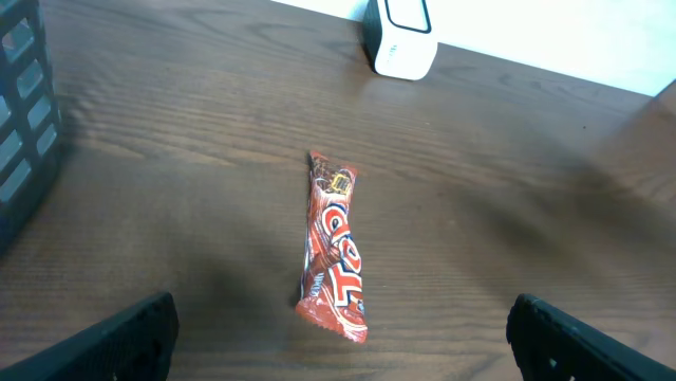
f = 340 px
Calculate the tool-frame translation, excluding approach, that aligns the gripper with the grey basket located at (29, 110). left: 0.18 m; up: 0.03 m
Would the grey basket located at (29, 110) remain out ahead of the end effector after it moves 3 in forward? yes
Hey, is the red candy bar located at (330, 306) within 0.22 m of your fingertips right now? yes
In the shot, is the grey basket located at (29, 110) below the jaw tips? no
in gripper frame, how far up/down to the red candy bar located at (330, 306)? down: 0.10 m
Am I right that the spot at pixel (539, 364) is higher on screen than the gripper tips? no
